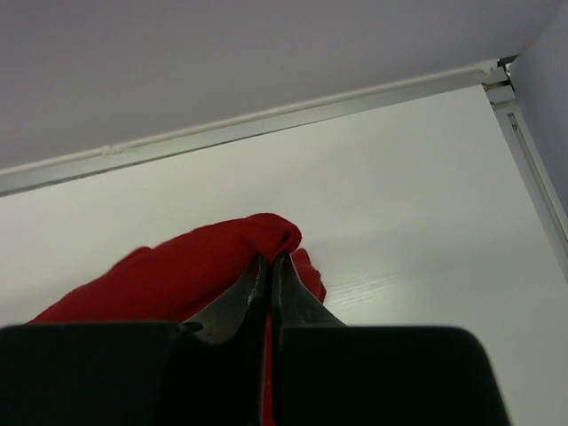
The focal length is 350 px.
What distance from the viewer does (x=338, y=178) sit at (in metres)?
0.434

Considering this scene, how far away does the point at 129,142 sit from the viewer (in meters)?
0.456

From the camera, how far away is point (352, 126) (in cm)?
45.3

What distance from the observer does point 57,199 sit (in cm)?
44.5

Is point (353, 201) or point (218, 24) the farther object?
point (353, 201)

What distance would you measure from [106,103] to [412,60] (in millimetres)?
355

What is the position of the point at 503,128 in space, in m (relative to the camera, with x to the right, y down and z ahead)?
(0.286, -0.115, 0.456)

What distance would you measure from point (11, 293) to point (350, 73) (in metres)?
0.484

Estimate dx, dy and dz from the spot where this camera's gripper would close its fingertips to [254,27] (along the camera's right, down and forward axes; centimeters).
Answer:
(-2.3, -19.0, 16.7)

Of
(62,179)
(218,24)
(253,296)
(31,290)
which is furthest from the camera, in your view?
(62,179)

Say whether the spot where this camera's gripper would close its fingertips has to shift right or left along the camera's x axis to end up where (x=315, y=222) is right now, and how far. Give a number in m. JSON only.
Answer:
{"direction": "right", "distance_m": 0.041}

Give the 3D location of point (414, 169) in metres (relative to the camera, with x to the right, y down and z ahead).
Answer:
(0.160, -0.056, 0.433)

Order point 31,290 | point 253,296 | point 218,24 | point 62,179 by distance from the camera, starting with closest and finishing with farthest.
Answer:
point 253,296
point 218,24
point 31,290
point 62,179

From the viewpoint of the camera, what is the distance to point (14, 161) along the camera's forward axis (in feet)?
1.444

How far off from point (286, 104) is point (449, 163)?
0.219 metres

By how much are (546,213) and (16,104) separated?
599 millimetres

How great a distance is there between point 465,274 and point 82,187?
0.480 m

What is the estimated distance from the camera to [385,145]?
17.46 inches

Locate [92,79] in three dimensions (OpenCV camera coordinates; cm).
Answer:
(-18.6, -13.1, 33.4)

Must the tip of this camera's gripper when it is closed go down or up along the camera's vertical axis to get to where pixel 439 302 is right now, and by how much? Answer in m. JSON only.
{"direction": "down", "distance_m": 0.077}

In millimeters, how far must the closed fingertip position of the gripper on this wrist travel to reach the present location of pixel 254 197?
287

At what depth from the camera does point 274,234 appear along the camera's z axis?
0.474 ft

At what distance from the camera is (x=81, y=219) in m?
0.435

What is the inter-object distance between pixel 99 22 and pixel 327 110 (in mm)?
275

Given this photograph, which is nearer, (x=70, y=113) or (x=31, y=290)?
(x=70, y=113)

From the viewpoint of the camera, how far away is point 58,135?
1.339 feet

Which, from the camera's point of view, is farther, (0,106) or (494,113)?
(494,113)
